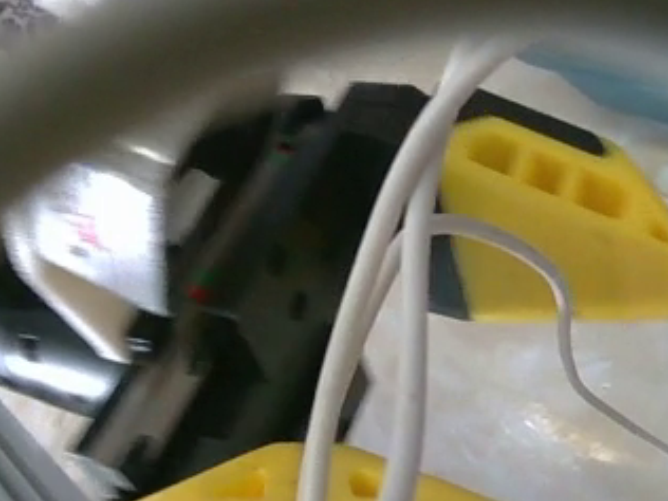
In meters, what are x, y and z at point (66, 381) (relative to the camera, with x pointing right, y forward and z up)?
(-0.061, 0.189, -0.029)

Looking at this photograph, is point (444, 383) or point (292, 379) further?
point (444, 383)

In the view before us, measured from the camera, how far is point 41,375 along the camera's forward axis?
193 mm

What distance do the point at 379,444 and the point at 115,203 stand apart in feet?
0.927

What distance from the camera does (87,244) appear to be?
0.476ft

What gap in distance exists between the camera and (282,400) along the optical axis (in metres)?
0.179

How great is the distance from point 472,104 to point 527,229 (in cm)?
3.1

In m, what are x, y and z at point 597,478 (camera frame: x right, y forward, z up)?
(0.099, 0.325, -0.085)

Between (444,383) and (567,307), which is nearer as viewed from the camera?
(567,307)

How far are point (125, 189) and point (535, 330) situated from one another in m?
0.267

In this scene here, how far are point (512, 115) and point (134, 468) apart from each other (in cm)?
10.8

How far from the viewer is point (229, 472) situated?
0.277 feet

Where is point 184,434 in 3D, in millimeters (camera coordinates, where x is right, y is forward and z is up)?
(-30, 169, -36)

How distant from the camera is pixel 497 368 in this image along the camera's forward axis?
1.209 ft

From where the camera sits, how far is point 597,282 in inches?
7.12

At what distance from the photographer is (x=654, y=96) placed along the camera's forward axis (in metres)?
0.305

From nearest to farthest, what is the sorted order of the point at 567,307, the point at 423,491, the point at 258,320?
1. the point at 423,491
2. the point at 258,320
3. the point at 567,307

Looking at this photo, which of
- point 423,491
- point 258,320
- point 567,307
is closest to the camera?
point 423,491

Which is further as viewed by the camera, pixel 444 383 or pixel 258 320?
pixel 444 383

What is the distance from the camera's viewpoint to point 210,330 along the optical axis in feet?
0.550

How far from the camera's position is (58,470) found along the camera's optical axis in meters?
0.549

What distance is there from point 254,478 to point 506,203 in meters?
0.106
